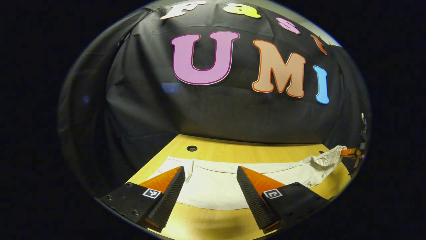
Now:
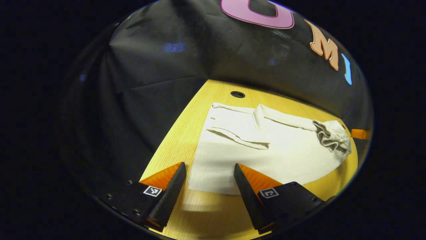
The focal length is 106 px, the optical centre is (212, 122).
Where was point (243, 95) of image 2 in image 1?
[196, 148]
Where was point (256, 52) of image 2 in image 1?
[204, 112]
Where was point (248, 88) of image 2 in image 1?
[206, 141]
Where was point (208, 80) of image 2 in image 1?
[178, 135]
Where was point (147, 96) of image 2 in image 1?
[137, 144]
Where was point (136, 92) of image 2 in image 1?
[130, 139]
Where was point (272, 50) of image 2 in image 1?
[216, 108]
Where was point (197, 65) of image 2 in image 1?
[166, 125]
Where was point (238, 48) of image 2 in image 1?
[190, 112]
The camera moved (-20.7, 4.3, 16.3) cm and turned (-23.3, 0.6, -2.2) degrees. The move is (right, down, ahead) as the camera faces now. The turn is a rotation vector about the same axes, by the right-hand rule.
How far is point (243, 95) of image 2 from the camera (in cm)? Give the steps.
Match in image 1: (196, 148)
Lens distortion: too large to triangulate
Estimated depth ≈ 37.4 cm
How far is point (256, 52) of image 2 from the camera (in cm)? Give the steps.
Match in image 1: (204, 112)
Lens distortion: too large to triangulate
Estimated depth ≈ 29.4 cm
